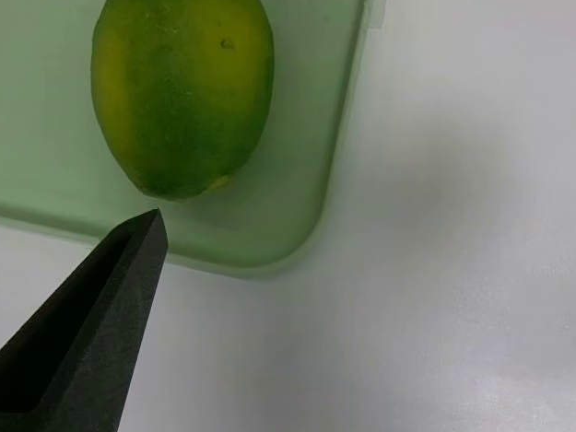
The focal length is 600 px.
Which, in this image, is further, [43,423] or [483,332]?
[483,332]

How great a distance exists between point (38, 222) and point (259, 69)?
127 millimetres

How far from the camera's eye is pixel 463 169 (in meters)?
0.238

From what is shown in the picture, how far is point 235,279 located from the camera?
252mm

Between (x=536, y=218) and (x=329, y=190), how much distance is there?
0.276ft

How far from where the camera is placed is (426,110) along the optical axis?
24.2cm

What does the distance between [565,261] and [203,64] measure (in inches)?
6.11

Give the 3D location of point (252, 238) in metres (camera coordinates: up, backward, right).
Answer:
(-0.010, -0.251, -0.014)

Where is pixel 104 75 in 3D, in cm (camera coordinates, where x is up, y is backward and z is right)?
(4.5, -20.0, -5.8)

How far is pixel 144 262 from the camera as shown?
110 mm

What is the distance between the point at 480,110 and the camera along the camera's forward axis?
0.238m

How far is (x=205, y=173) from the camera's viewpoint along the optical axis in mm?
207

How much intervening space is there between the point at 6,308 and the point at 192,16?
0.158 metres

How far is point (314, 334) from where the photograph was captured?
24.5 centimetres

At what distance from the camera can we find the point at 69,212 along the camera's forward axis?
26.5 centimetres

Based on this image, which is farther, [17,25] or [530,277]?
[17,25]

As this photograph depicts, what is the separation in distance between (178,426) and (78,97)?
0.480 ft

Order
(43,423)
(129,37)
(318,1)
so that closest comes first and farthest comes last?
(43,423) → (129,37) → (318,1)

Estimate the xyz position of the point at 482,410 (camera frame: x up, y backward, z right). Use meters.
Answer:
(-0.079, -0.231, 0.079)

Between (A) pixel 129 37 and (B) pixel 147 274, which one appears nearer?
(B) pixel 147 274

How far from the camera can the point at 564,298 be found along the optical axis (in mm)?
228

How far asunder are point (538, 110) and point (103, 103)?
0.533ft

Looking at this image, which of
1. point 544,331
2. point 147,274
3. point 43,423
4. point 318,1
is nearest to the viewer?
point 43,423
